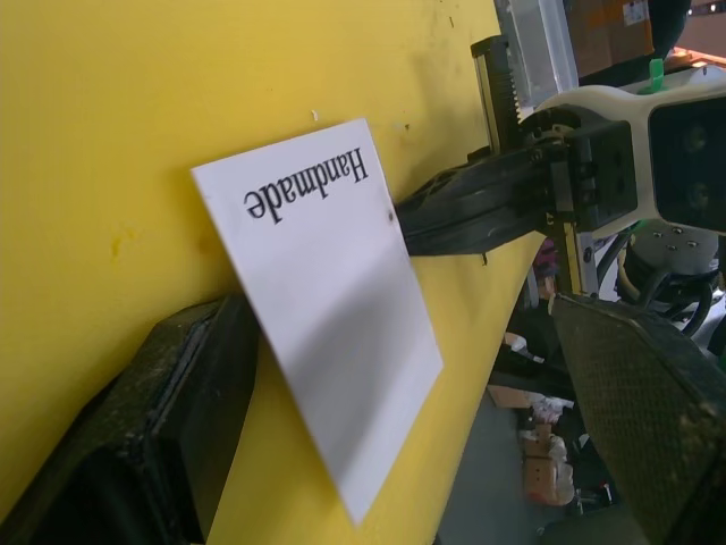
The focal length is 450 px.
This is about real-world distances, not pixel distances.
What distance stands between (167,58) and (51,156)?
0.03m

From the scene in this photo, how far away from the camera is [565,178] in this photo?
16.0cm

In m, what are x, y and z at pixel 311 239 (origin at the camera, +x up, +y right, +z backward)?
(0.007, -0.011, -0.101)

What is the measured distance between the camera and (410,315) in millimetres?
138

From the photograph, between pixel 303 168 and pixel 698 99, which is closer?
pixel 303 168

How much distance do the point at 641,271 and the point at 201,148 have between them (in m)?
0.30

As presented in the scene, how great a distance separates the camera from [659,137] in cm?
15.3

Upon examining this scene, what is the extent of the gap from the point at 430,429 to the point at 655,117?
5.20 inches

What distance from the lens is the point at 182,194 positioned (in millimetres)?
86

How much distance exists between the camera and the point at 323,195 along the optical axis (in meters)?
0.11

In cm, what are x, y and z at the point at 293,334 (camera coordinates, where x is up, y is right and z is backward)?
(-1.3, -1.4, -9.2)

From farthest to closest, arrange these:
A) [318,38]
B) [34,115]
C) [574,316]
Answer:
1. [318,38]
2. [574,316]
3. [34,115]

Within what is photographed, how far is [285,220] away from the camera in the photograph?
95 millimetres

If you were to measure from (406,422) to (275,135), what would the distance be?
0.09 meters

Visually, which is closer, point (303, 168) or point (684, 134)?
point (303, 168)

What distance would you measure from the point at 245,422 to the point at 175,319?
0.03 m

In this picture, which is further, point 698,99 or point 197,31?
point 698,99

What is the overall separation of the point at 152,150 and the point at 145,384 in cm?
4.3

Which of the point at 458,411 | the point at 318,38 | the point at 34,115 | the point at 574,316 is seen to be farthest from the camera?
the point at 458,411

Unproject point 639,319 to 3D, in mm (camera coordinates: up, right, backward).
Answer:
(-8, 47, -75)

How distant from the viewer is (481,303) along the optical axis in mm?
218

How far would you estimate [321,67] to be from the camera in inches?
5.18

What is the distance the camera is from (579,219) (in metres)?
0.16
